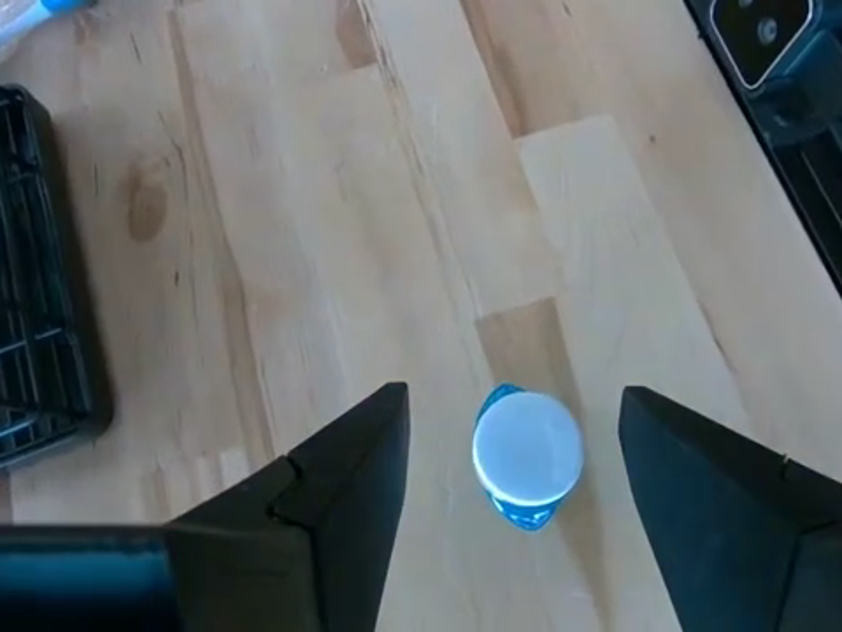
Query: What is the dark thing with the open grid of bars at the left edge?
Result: It looks like part of a black plastic basket or crate.
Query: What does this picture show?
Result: It shows a close view down onto a wooden surface, with a gripper's two dark fingers on either side of a small white and blue object.
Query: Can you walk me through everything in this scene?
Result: A small round object with a white top and shiny blue edges sits on a light wooden surface, between two dark gripper fingers. A black, basket-like item with a grid of bars is at the left edge, and part of a dark piece of equipment shows in the upper right corner. Something blue and white is just visible in the upper left corner.
Query: Is the breadth of the white cap at (x=530, y=452) smaller than 1 cm? (Y/N)
Result: N
